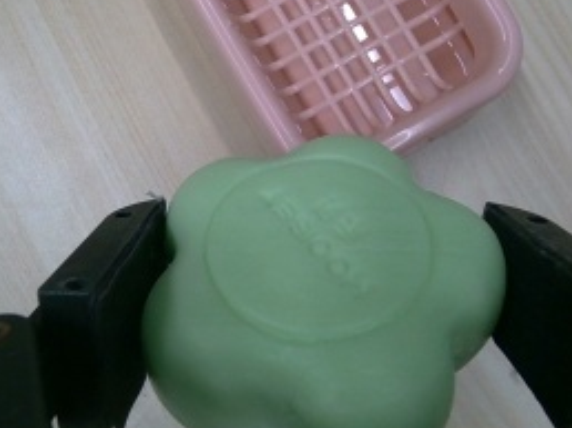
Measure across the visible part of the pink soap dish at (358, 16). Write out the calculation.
Physical span ≈ 9.4 cm
Edges: (213, 39), (519, 39)
Span in the image = 519 - 213 = 306 px
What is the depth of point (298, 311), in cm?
6.9
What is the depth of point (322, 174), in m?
0.078
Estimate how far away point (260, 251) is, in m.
0.074
